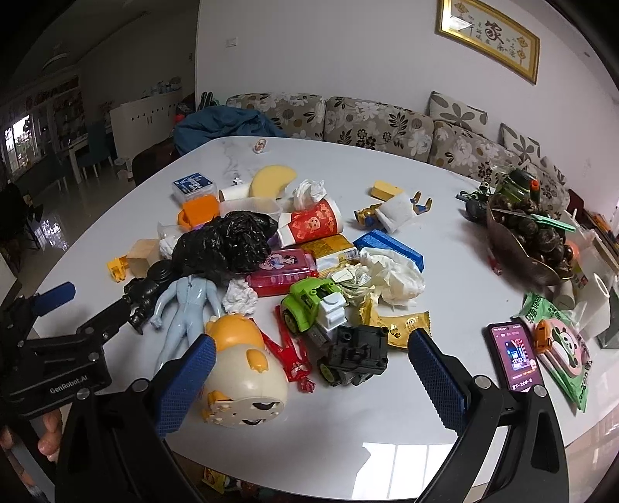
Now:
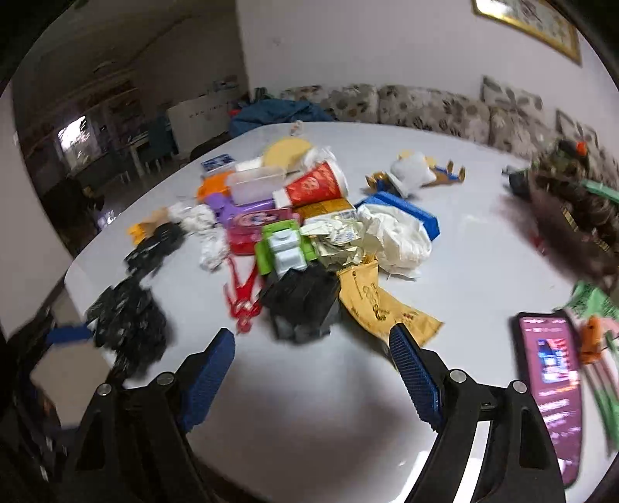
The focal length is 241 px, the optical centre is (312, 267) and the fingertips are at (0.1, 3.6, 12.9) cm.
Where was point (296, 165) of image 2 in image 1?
[280, 194]
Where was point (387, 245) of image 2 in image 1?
[392, 284]
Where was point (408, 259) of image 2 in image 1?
[409, 293]
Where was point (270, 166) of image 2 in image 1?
[260, 197]
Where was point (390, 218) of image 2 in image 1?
[388, 259]
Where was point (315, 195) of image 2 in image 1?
[316, 233]
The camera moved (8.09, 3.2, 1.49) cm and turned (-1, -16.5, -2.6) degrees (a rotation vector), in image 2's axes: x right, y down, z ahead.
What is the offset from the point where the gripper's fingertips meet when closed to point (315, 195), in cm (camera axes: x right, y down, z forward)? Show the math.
In image 1: (316, 233)
Lens distortion: small
Corrected for the turn = (316, 233) rotated by (1, 16.5, 2.6) degrees = (390, 229)
Disparity in x = 390 − 315 = 75 px
Pixels from centre = 390 − 312 = 78 px
Depth = (focal length × move right − pixels from centre × move ahead) ÷ disparity = (241 × 8.09 − 78 × 1.49) ÷ 75 = (1949.69 − 116.22) ÷ 75 = 1833.47 ÷ 75 = 24.4 cm
Right of the camera ≈ 0.3 cm
Down from the camera ≈ -7.5 cm
Offset = (right, down, depth) − fingertips = (0.3, -7.5, 24.4) − (0.1, 3.6, 12.9) = (0.2, -11.1, 11.5) cm
Between the fingers? no
